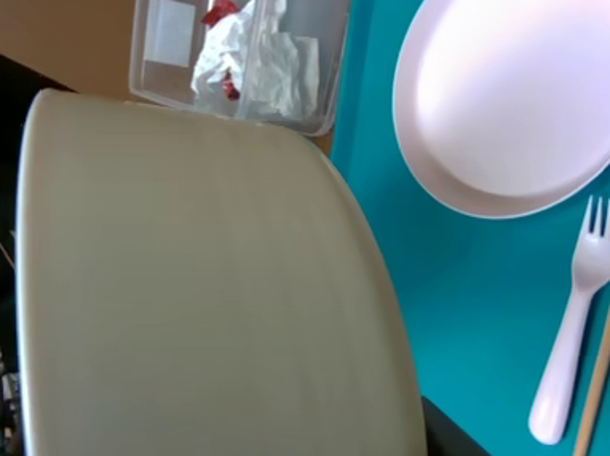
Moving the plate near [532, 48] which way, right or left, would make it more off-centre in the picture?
right
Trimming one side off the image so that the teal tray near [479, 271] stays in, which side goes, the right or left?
left
